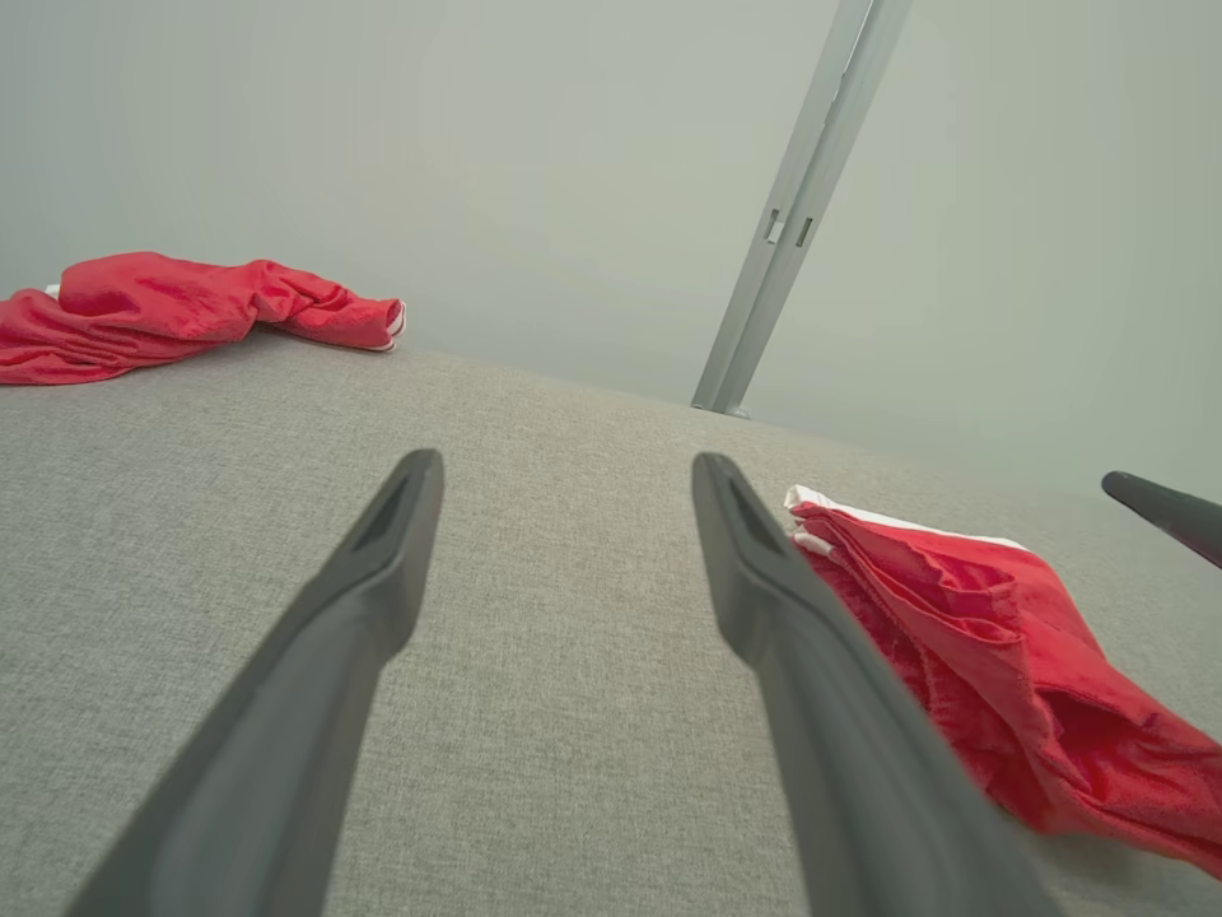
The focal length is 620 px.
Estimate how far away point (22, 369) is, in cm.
33.2
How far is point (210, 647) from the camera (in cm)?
22.4
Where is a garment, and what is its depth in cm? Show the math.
Location: (144, 307)
Edges: (148, 252), (160, 363)
Size in pixels = √((160 − 148)² + (363 − 252)²) = 112 px
Actual size ≈ 7.0 cm
Distance from the camera = focal length × actual size ÷ size in pixels = 620 × 7.0 ÷ 112 = 38.8 cm
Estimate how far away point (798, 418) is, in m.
0.86
